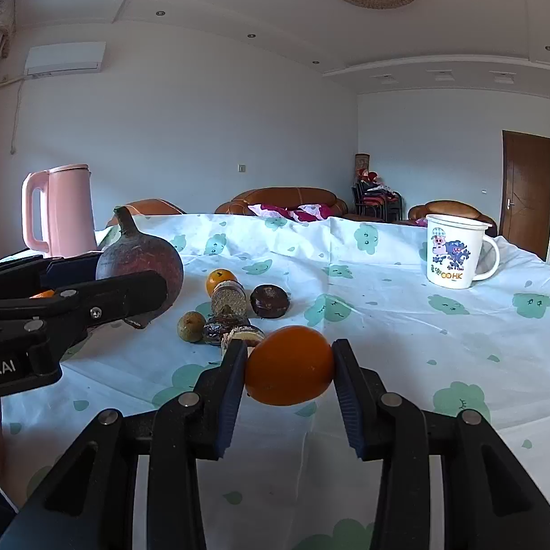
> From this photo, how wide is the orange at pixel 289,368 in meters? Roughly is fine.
The orange at pixel 289,368: about 0.03 meters.
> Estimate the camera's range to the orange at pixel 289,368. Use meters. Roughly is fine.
Maybe 0.10 meters.
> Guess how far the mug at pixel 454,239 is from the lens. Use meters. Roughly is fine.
Close to 0.32 meters.
